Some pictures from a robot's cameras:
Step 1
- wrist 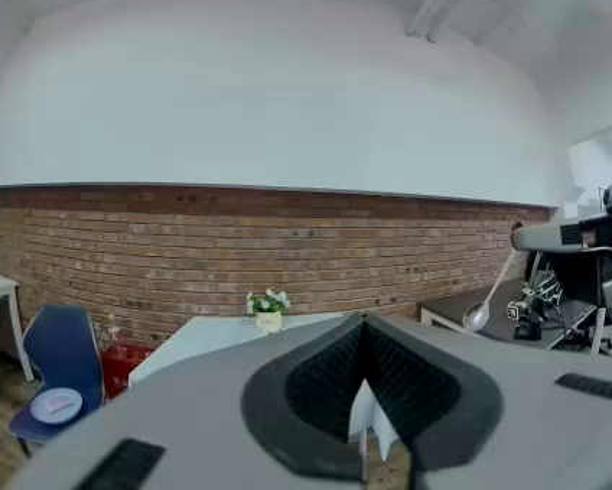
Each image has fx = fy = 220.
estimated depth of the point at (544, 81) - 1190 mm
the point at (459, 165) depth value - 1125 mm
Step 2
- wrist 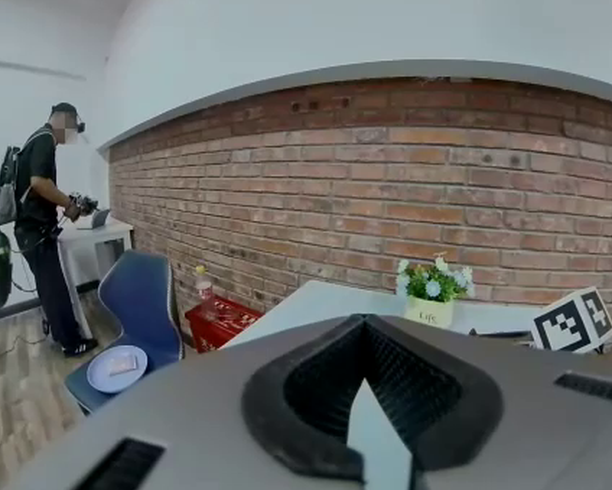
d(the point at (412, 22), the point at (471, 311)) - 824 mm
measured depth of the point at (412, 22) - 327 mm
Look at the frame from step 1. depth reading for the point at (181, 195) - 1134 mm
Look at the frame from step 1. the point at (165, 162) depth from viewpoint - 983 mm
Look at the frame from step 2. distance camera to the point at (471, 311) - 518 mm
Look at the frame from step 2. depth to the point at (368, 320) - 105 mm
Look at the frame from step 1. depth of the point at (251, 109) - 1003 mm
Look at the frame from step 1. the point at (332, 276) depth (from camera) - 1216 mm
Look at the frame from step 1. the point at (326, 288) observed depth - 1215 mm
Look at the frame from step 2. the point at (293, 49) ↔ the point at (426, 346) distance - 754 mm
